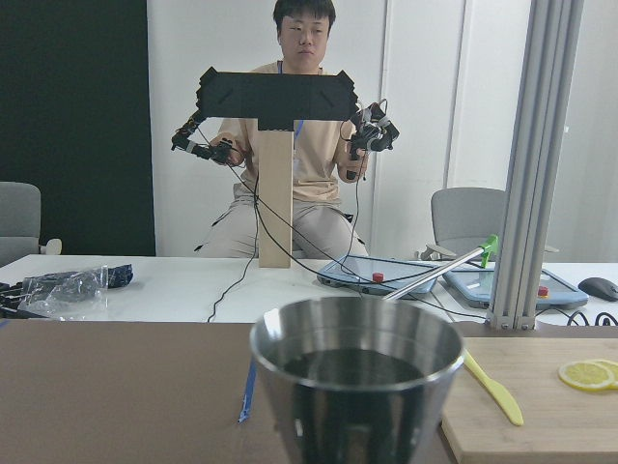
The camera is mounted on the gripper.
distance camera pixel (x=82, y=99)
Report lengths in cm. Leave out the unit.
231

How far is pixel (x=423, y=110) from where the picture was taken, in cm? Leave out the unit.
253

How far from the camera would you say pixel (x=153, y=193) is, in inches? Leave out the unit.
97

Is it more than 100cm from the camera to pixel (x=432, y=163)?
Yep.

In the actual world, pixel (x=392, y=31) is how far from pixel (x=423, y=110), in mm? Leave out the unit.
456

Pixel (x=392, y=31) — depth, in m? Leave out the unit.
2.43

